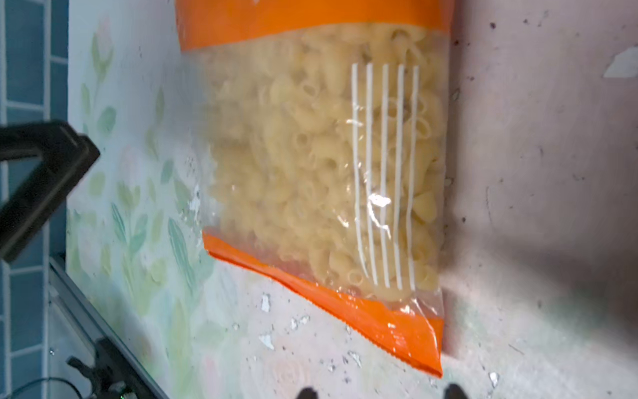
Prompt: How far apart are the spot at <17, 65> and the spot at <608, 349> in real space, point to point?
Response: ~64.7 cm

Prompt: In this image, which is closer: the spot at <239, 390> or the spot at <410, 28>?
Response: The spot at <410, 28> is in front.

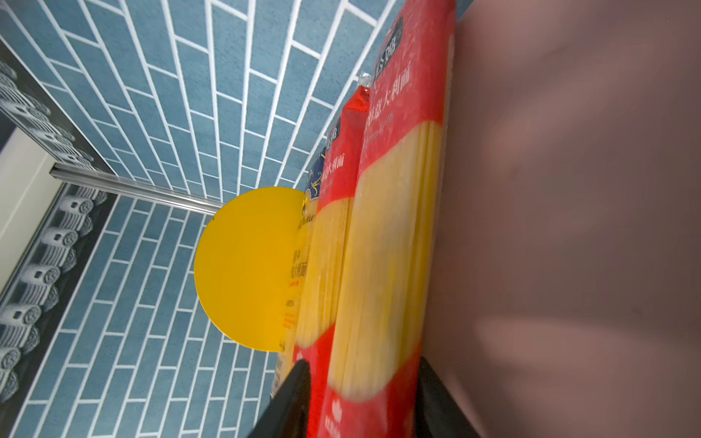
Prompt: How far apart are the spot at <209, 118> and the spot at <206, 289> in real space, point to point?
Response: ~27.0 cm

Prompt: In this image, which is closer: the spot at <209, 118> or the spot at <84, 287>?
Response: The spot at <209, 118> is in front.

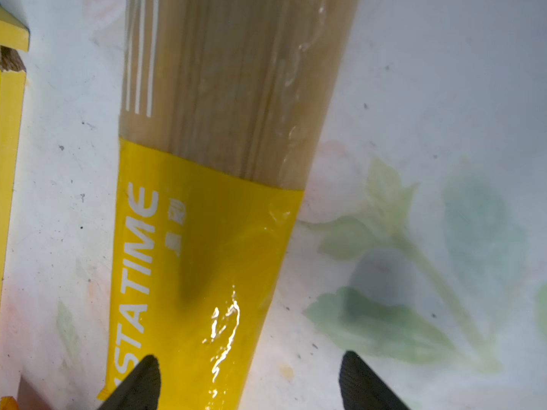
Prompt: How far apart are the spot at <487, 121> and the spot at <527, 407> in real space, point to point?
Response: ~9.2 cm

